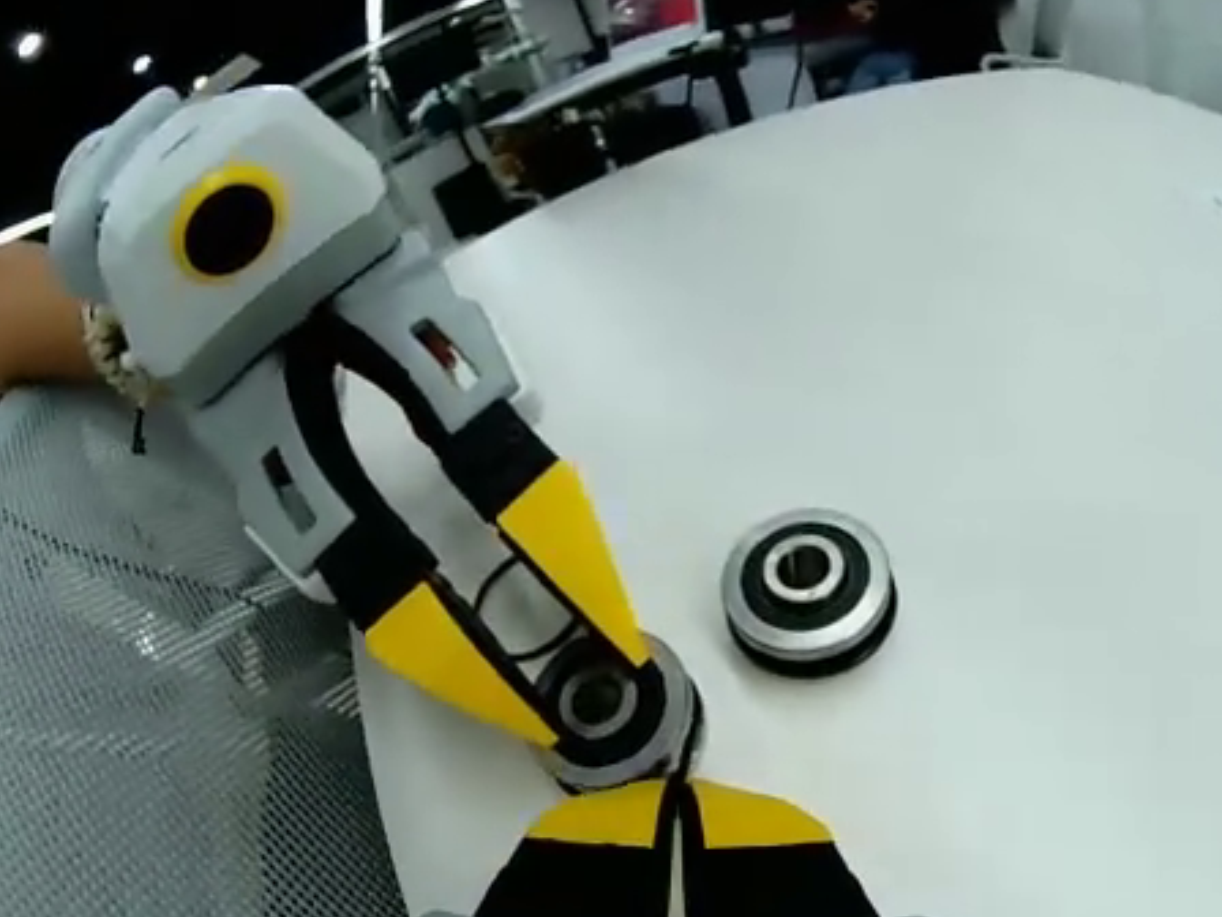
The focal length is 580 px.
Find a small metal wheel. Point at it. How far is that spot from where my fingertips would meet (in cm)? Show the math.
Where the fingertips would meet: at (696, 756), depth ≈ 12.5 cm
Small metal wheel: at (808, 585), depth ≈ 13.6 cm
Ahead = object depth − fingertip depth = 13.6 − 12.5 = 1.1 cm
Right of the fingertips ≈ 2.7 cm
Down from the fingertips ≈ -3.9 cm
Straight-line distance = √(ahead² + right² + down²) = √(1.1² + 2.7² + (-3.9)²) = 4.9 cm
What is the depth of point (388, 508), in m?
0.131
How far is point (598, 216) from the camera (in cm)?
43.0
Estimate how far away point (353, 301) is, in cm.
12.9
